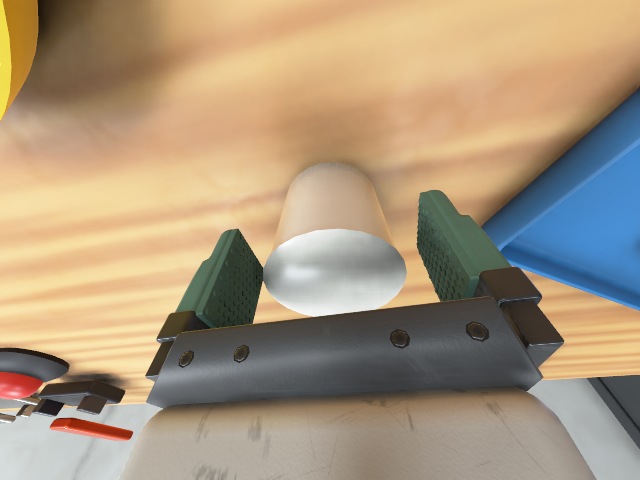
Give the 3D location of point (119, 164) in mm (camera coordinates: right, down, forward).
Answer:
(-145, -54, 167)

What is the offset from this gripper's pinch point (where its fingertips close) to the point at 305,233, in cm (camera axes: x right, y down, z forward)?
(-1.3, -0.2, -2.5)

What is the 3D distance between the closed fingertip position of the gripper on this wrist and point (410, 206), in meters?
0.09

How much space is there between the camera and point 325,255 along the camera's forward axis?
110 millimetres

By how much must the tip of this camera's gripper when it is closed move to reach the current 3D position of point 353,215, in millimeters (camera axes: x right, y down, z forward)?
(11, -11, -14)

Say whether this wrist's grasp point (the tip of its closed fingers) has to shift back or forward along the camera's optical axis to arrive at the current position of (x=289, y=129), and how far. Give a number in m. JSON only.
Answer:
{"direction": "forward", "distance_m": 0.018}

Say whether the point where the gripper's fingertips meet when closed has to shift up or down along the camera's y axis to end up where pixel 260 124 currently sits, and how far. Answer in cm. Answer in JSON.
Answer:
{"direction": "up", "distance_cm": 7.2}

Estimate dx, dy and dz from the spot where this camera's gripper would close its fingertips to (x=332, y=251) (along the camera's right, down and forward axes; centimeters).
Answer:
(0.0, 0.7, -2.3)

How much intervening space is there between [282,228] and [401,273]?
6.9cm

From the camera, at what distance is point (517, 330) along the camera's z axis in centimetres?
6.0

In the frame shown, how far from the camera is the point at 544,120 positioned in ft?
0.47

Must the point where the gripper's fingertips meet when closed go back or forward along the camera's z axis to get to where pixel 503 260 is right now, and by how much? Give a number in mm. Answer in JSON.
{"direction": "back", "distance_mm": 58}

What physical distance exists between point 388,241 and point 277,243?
5.7 centimetres

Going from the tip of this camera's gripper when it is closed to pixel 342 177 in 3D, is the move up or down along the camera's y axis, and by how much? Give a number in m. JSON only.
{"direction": "up", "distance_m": 0.039}

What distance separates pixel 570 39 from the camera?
0.12m

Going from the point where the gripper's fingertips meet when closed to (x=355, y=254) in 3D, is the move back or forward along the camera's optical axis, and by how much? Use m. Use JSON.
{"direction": "back", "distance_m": 0.022}

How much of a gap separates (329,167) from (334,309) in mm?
94

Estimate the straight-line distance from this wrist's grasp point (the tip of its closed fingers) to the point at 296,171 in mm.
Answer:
66

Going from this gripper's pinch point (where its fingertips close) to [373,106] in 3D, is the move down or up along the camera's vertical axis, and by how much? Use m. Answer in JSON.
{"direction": "up", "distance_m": 0.079}

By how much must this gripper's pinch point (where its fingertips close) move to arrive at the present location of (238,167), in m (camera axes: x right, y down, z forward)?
(-0.065, -0.051, 0.036)
